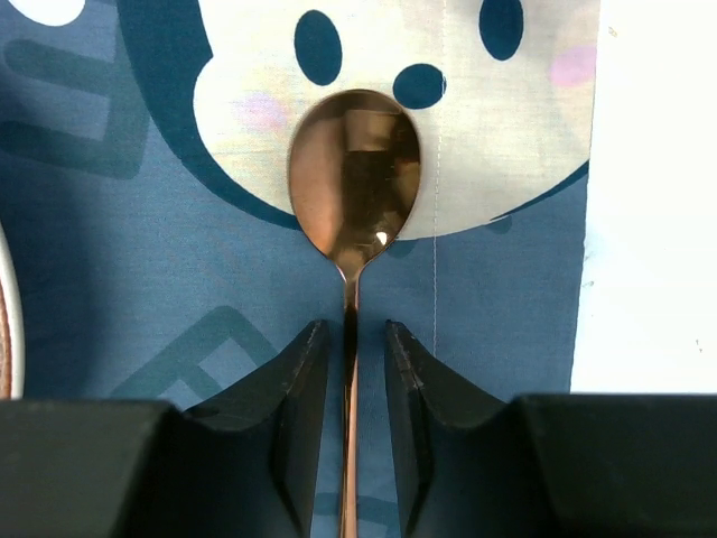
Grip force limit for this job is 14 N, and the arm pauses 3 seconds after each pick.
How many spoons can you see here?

There is one spoon.

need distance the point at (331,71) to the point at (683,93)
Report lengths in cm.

11.8 cm

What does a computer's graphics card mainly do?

It mainly processes and renders the images shown on the screen.

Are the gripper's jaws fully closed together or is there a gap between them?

There's a gap between them

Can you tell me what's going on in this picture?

A shiny copper-coloured spoon lies on a blue cloth with a cartoon face printed on it, with its handle between two black gripper jaws.

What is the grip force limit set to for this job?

The grip force limit is 14 N.

